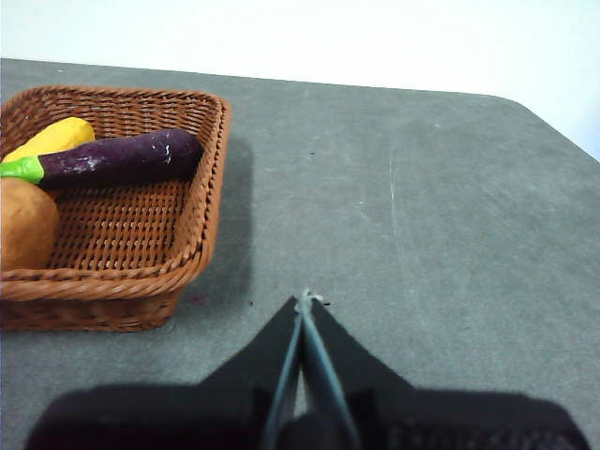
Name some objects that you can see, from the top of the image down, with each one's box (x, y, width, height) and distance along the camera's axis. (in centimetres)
brown wicker basket: [0, 85, 231, 246]; 30.1 cm
yellow vegetable: [3, 117, 92, 45]; 36.2 cm
purple eggplant: [0, 128, 202, 61]; 35.8 cm

